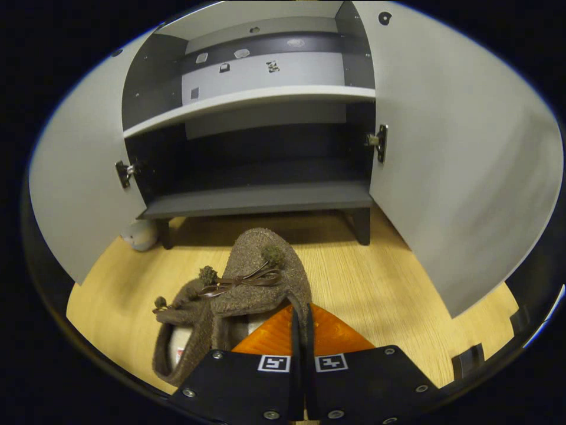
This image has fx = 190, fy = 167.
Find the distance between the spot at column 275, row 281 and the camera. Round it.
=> 0.15 m
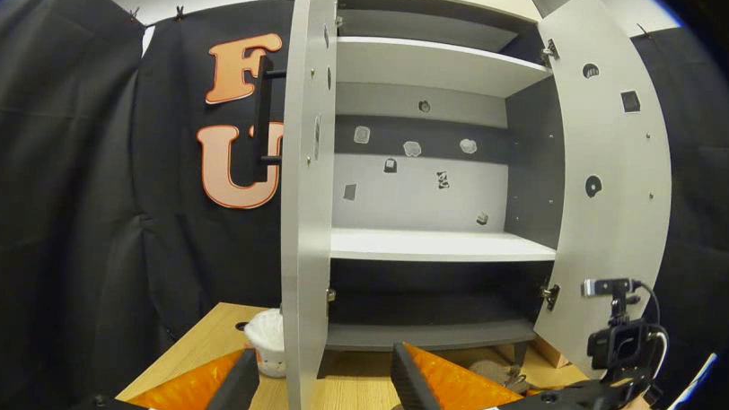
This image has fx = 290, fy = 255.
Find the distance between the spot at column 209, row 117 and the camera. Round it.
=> 0.86 m
